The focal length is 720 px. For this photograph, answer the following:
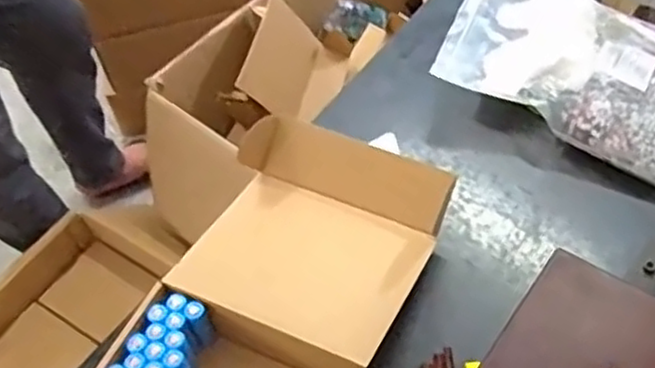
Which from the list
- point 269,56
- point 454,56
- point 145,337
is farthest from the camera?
point 269,56

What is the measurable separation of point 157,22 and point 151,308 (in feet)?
3.627

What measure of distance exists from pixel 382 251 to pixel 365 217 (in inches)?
1.52

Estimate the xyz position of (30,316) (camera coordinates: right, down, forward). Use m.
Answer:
(-0.476, 0.216, 1.190)

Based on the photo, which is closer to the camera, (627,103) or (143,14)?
(627,103)

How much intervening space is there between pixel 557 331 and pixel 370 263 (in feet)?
0.568

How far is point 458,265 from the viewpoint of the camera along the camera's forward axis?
575 millimetres

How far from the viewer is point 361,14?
1.298 metres

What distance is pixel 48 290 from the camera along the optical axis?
3.947ft

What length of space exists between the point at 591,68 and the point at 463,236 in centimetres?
19.4

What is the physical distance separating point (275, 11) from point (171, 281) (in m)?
0.690

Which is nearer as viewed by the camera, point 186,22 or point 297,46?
point 297,46

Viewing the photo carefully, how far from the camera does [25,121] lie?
1.551 m

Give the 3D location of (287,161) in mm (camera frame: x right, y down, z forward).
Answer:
(-32, -18, 611)

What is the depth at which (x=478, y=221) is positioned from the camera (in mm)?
596

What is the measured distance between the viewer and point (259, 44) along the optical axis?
1127 millimetres

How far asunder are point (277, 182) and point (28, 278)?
72.6cm

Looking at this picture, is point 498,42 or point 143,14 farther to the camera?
point 143,14

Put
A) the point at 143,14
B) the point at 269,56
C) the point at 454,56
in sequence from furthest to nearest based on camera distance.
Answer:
the point at 143,14 → the point at 269,56 → the point at 454,56

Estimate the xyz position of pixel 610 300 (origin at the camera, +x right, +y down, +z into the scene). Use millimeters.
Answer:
(163, 67, 396)

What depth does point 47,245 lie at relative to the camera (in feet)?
3.870

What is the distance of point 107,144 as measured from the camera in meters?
1.411

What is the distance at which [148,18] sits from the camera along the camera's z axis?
1499 millimetres
